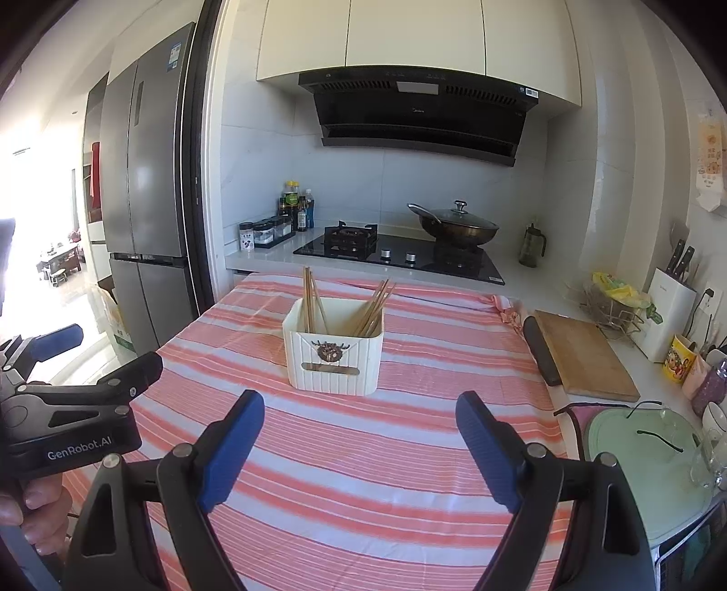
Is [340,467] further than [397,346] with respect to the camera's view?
No

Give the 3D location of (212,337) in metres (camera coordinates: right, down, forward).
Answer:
(-0.343, 0.053, 0.591)

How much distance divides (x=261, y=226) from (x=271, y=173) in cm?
31.7

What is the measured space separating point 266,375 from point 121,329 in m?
1.784

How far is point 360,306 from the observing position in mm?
525

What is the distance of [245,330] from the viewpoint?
0.625 meters

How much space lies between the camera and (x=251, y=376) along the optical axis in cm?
49.1

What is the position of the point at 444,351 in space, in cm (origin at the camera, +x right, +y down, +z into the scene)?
(18.9, 8.2, 59.3)

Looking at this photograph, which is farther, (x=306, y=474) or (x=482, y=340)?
(x=482, y=340)

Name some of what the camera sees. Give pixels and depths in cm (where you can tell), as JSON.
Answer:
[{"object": "pink striped cloth", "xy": [364, 455], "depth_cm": 36.6}, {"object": "green board", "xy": [650, 455]}, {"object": "cream ribbed utensil holder", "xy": [334, 353], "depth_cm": 42.8}]

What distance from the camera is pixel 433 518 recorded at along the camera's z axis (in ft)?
0.904

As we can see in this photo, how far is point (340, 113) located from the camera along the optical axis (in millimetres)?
969

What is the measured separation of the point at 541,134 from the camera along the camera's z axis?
89.9 cm

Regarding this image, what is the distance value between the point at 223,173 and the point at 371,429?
0.937 meters

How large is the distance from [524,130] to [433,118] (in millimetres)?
474

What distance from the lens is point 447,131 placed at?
3.061 ft

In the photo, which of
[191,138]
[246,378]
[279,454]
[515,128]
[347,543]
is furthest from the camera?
[515,128]

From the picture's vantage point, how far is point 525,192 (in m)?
1.055
